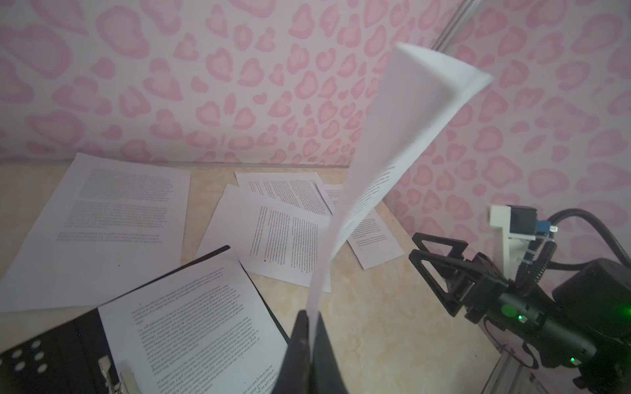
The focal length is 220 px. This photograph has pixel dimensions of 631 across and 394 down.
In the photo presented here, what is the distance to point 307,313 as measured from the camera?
3.55 inches

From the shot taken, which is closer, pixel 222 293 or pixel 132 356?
pixel 132 356

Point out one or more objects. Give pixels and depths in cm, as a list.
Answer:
- metal clip [109,372]: 28.0 cm
- printed sheet [191,324]: 35.0 cm

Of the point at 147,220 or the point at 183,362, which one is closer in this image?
the point at 183,362

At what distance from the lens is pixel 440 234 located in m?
0.77

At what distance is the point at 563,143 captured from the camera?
1.773ft

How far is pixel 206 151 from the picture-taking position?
602mm

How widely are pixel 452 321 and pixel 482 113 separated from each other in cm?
57.1

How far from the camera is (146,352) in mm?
306

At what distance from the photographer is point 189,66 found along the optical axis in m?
0.45

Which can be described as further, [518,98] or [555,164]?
[518,98]

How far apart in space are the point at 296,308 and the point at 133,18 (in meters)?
0.56

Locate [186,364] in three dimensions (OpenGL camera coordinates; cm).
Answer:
(-17.3, -22.7, -31.6)

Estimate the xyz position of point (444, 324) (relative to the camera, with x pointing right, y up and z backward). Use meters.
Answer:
(0.364, -0.317, -0.582)

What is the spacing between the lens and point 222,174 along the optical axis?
59.5 centimetres

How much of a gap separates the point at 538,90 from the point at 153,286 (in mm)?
954

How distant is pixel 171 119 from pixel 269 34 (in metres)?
0.28

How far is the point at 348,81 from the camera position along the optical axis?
2.179ft
